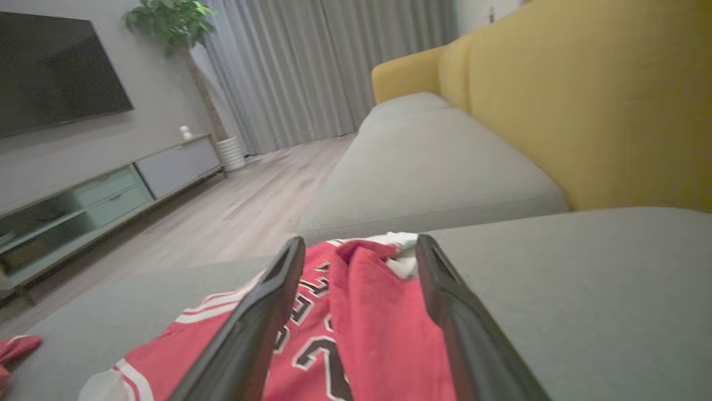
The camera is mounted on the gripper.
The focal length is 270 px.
> How far from the camera would you say point <234, 170> is?
a: 807 centimetres b: 326 centimetres c: 1270 centimetres d: 513 centimetres
b
> Point <154, 278> — depth?
a: 24 centimetres b: 48 centimetres
b
> From where this photo was taken, how far away is point <64, 358>?
a: 33 centimetres b: 114 centimetres c: 61 centimetres d: 213 centimetres
a
> quick q: point <406, 175> under 30 centimetres from the cam?
a: Yes b: No
b
> Depth estimate for point <530, 328>, please.
a: 10 centimetres b: 21 centimetres c: 90 centimetres d: 44 centimetres
b
